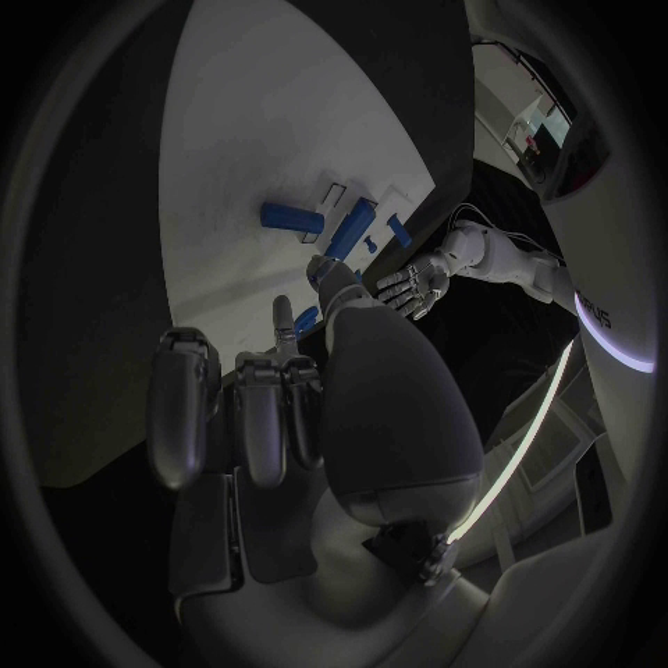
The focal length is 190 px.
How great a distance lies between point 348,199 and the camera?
155 millimetres

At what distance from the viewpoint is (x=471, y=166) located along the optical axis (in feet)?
1.003

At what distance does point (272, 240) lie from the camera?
0.156m

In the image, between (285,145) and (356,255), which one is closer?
(285,145)

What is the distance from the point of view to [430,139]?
0.165 meters

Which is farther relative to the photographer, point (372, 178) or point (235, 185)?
point (372, 178)

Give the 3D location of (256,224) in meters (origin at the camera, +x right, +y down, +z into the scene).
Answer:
(-0.057, -0.069, 0.131)

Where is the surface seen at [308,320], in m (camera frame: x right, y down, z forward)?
(-0.043, -0.021, 0.379)

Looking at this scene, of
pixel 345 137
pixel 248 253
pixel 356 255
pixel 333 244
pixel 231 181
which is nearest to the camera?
pixel 231 181

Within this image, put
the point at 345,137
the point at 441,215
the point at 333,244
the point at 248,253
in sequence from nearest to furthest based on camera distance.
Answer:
1. the point at 345,137
2. the point at 248,253
3. the point at 333,244
4. the point at 441,215

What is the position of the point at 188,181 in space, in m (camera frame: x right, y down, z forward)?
(-0.076, -0.066, 0.070)

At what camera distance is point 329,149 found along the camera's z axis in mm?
115

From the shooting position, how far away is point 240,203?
0.107 m

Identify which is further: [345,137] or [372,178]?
[372,178]

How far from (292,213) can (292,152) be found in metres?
0.037

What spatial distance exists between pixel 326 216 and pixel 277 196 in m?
0.052

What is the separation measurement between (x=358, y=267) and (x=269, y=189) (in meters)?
0.271

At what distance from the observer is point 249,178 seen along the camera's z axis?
9.7 centimetres

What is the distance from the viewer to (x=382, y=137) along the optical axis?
5.11 inches

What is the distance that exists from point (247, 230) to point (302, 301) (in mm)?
193

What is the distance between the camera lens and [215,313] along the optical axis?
0.170 meters

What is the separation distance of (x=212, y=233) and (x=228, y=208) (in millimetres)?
19
